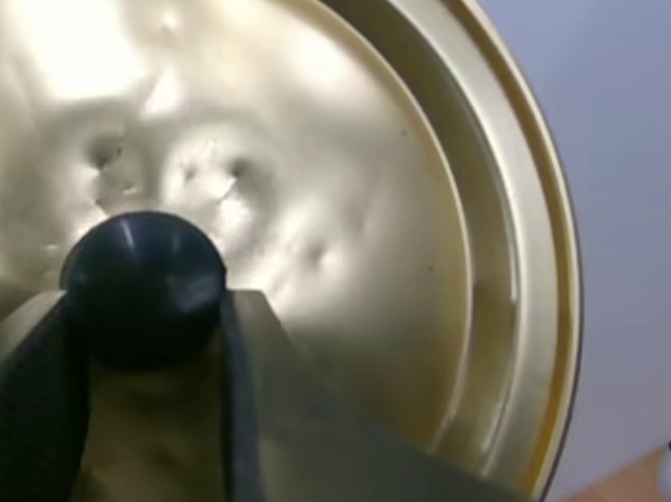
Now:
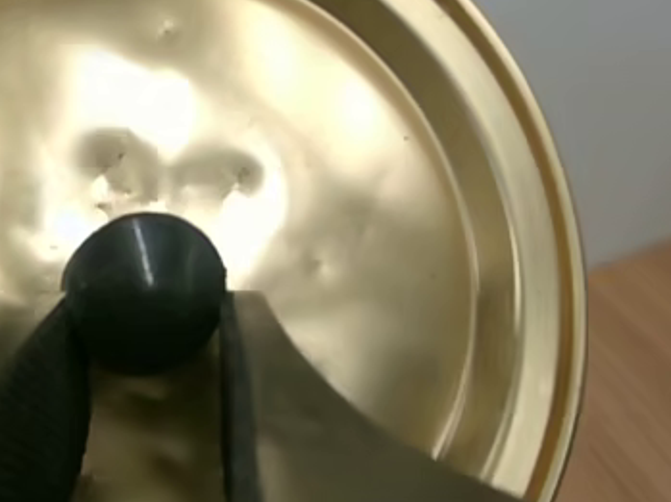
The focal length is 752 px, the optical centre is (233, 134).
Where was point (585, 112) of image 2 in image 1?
[625, 293]
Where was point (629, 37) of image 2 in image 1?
[645, 218]
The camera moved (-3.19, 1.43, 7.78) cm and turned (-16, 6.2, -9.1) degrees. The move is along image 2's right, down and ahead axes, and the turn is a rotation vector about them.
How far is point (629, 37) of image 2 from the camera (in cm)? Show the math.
Same point in image 1: (645, 218)
Lens distortion: small
With the camera's turn undone = (645, 218) rotated by (16, -6.2, 9.1) degrees = (543, 63)
Parallax in x = 543 - 629 = -86 px
Pixels from centre = 543 - 233 = 310 px
Depth = (focal length * move right - pixels from centre * move ahead) / parallax = (752 * (-3.19) - 310 * 7.78) / (-86) = (-2398.88 - 2411.8) / (-86) = -4810.68 / (-86) = 55.9 cm
